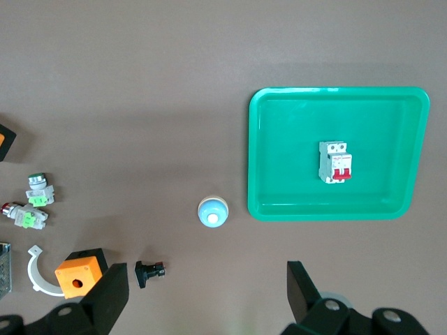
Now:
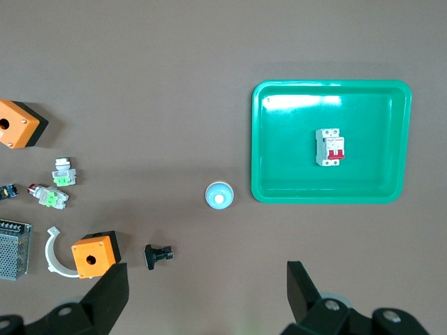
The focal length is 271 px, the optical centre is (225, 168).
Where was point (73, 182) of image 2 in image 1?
[51, 201]
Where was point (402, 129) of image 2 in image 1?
[416, 141]
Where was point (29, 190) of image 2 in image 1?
[3, 210]
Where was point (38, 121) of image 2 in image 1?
[2, 136]
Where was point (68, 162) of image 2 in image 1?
[43, 179]
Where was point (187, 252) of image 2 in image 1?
[180, 268]
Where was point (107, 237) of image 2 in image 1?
[94, 258]
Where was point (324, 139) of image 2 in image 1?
[329, 156]
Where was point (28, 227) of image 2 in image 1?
[6, 246]
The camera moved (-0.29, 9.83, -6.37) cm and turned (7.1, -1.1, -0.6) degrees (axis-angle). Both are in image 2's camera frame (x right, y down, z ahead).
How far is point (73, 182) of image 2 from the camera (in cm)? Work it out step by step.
Same point in image 1: (51, 201)
Lens distortion: small
With the camera's turn undone = (51, 201) rotated by (-7.1, 1.1, 0.6) degrees = (54, 233)
Shift in y = 233 − 182 = 51 px
Pixels from centre = 233 − 168 = 65 px
Depth = (focal length × move down − pixels from centre × move ahead) / shift = (271 × 9.83 − 65 × (-6.37)) / 51 = (2663.93 − (-414.05)) / 51 = 3077.98 / 51 = 60.4 cm
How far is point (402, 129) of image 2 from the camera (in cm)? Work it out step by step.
Same point in image 1: (416, 141)
Lens distortion: small
With the camera's turn undone = (416, 141) rotated by (-7.1, 1.1, 0.6) degrees = (423, 177)
Shift in y = 177 − 129 = 48 px
Pixels from centre = 177 − 168 = 9 px
Depth = (focal length × move down − pixels from centre × move ahead) / shift = (271 × 9.83 − 9 × (-6.37)) / 48 = (2663.93 − (-57.33)) / 48 = 2721.26 / 48 = 56.7 cm
